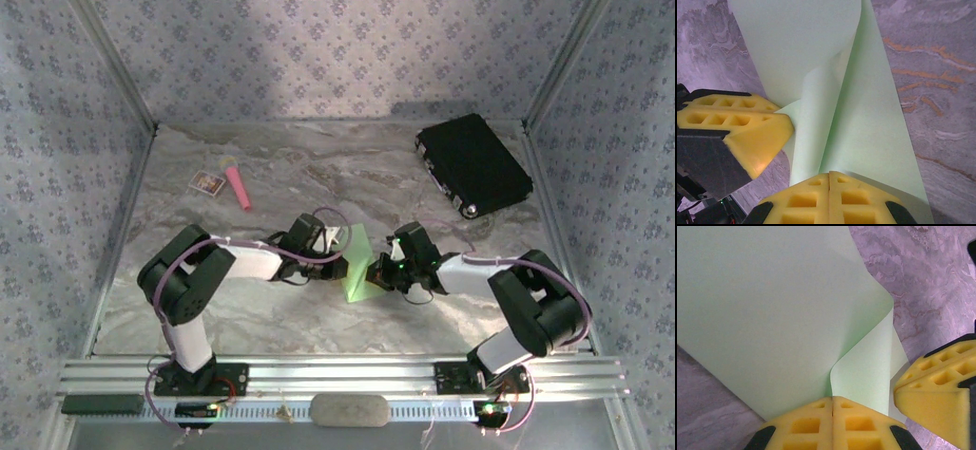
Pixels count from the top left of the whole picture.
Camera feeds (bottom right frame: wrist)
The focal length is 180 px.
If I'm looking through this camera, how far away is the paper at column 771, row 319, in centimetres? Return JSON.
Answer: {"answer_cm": 7.7}
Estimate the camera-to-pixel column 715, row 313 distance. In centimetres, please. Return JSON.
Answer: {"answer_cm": 6.4}
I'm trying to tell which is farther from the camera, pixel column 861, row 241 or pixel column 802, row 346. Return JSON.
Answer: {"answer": "pixel column 861, row 241"}
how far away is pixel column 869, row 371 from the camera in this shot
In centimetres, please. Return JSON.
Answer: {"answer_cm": 11.5}
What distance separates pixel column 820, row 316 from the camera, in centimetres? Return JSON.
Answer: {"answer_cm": 9.3}
